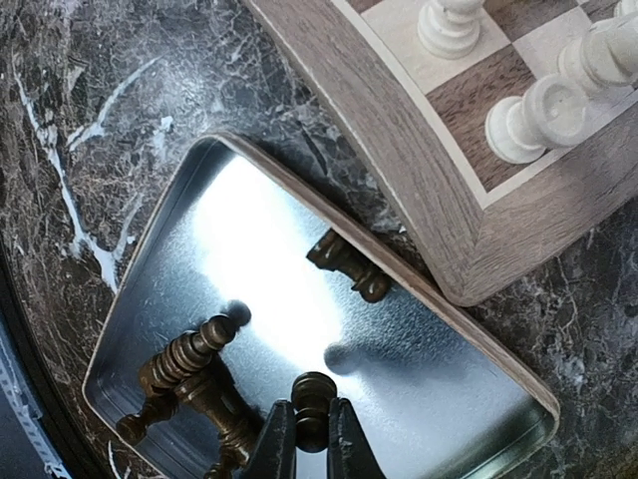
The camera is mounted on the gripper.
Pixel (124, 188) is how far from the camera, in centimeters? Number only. 13.8
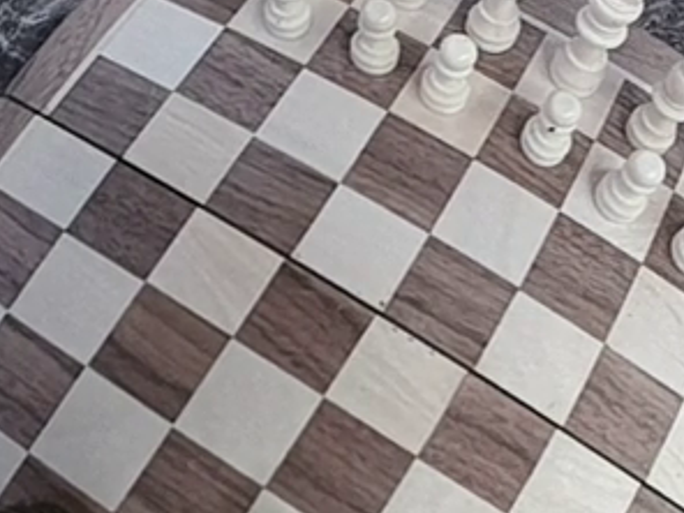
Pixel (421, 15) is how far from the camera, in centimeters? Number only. 26.2
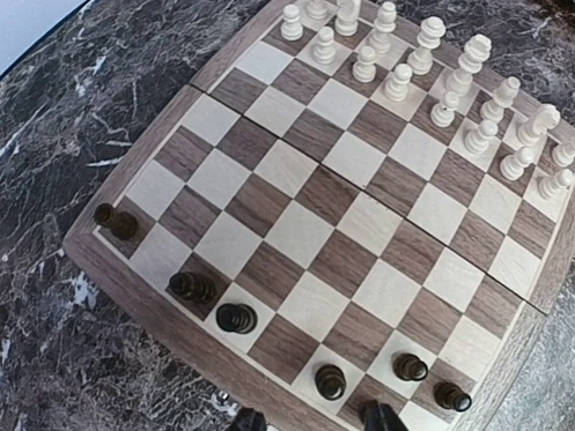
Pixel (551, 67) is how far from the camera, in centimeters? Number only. 28.7
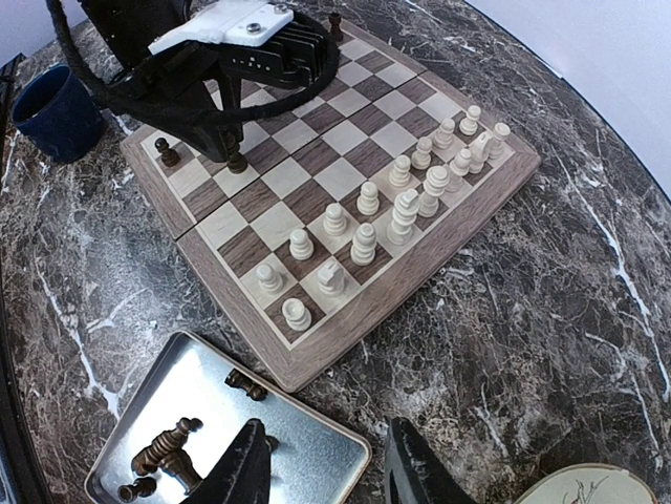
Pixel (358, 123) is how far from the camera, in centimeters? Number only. 29.6
